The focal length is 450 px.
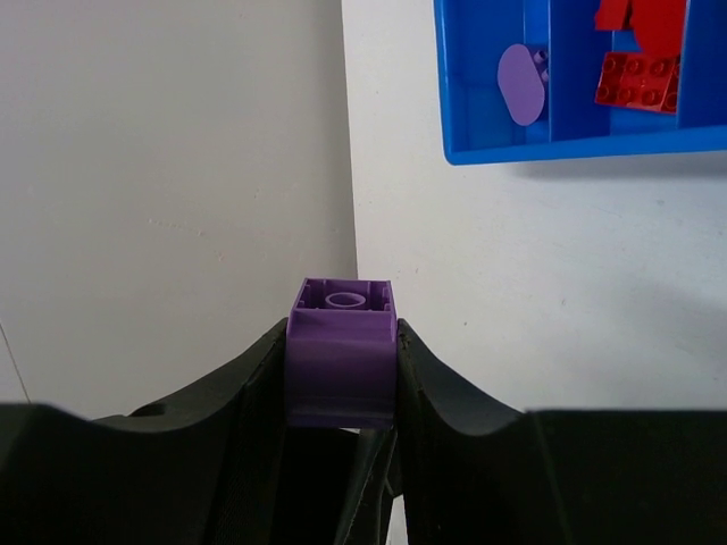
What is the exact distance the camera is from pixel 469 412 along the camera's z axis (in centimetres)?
7.5

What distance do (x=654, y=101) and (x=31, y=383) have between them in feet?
2.795

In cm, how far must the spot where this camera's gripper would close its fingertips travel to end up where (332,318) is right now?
1.9

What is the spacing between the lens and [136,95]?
62.9 centimetres

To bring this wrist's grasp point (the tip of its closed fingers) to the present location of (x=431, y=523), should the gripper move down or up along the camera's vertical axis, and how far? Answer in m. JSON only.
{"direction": "down", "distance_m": 0.024}

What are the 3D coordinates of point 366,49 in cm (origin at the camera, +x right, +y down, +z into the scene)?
(0.3, -32.3, 62.1)

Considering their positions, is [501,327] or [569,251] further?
[501,327]

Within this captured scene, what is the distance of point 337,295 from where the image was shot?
0.162 meters

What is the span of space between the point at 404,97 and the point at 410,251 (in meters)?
0.202

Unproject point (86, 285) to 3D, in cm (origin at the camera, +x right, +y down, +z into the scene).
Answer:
(-42.5, 1.0, 67.6)

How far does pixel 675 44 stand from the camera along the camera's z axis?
0.237 m

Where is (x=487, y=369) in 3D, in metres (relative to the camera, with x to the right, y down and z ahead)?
(0.144, 0.105, 0.517)

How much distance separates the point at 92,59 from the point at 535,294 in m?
0.638

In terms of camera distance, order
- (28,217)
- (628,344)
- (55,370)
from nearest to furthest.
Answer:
1. (628,344)
2. (28,217)
3. (55,370)

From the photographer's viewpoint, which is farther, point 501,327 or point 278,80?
point 278,80

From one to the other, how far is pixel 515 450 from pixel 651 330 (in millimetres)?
346

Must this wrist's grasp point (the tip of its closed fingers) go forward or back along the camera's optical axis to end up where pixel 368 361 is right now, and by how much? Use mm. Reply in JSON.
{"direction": "back", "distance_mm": 28}

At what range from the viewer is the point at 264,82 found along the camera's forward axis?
698mm

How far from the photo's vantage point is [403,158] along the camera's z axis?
590 millimetres

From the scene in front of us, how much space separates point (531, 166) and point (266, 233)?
1.633ft

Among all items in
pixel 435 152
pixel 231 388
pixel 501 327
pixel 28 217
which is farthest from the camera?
pixel 28 217

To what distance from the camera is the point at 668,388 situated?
32.0cm

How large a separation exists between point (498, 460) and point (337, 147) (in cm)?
78.4

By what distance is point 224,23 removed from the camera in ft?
2.128

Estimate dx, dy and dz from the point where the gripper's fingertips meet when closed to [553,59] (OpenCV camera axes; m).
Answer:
(0.129, -0.158, 0.134)

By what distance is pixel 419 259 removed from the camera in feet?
1.992

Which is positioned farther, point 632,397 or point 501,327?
point 501,327
